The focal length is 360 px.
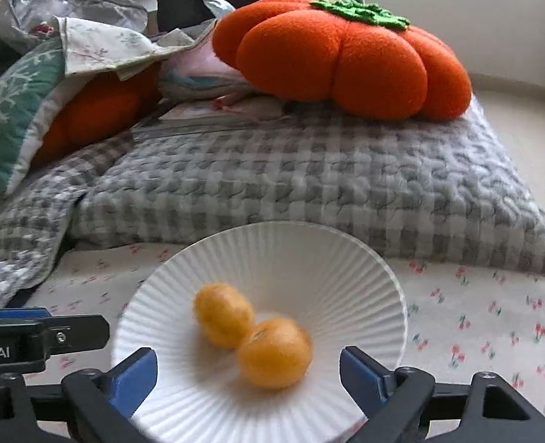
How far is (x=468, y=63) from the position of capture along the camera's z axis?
181.6 cm

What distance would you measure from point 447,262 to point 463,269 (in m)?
0.02

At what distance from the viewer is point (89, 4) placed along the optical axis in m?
0.83

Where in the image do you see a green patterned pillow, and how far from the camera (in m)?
[8, 118], 0.426 m

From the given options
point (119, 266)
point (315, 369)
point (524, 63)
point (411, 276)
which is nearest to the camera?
point (315, 369)

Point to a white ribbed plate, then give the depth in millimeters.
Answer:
[349, 259], 281 millimeters

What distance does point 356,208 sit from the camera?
328 millimetres

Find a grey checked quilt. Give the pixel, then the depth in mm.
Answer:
(324, 182), 345 mm

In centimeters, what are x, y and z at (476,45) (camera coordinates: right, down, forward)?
(122.4, -109.2, 173.3)

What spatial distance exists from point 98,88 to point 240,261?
43.9 centimetres

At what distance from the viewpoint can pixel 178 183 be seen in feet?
1.26

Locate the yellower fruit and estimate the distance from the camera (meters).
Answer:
(223, 313), 0.246 meters

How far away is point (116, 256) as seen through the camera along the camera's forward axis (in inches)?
15.47

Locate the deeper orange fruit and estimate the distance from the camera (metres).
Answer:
[276, 359], 0.211 metres

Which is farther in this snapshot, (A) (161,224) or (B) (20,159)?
(B) (20,159)

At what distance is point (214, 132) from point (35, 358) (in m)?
0.39

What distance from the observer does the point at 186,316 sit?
28.4 centimetres

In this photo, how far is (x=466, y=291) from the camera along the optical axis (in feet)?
0.91

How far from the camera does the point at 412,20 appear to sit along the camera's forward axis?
1.80 metres

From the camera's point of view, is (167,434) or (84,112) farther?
(84,112)

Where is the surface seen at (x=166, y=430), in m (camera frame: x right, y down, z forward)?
(-0.063, 0.124, 0.184)

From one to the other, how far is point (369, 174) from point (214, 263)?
0.17m
